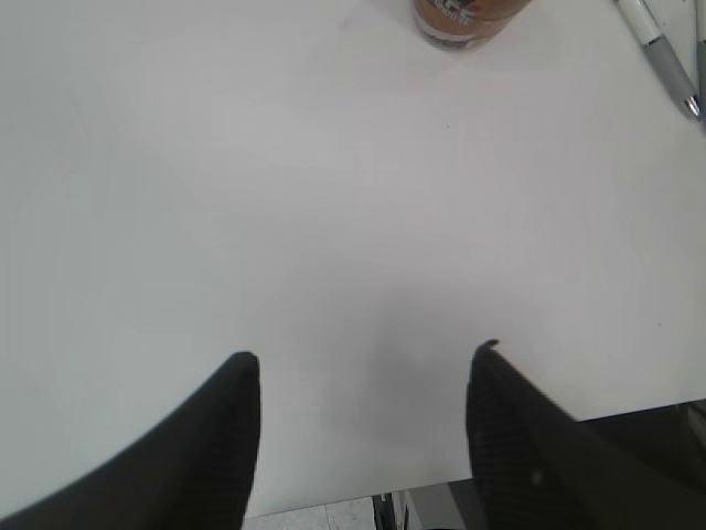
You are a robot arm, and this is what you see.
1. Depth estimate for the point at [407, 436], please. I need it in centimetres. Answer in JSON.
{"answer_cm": 34.8}
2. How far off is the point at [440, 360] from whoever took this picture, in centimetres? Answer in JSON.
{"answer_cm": 34.3}
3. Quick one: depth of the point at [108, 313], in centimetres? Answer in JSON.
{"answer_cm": 33.2}
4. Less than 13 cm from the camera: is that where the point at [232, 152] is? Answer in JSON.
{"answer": false}
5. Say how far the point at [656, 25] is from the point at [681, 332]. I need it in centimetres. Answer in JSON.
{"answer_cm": 18.7}
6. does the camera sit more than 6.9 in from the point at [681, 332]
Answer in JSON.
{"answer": true}
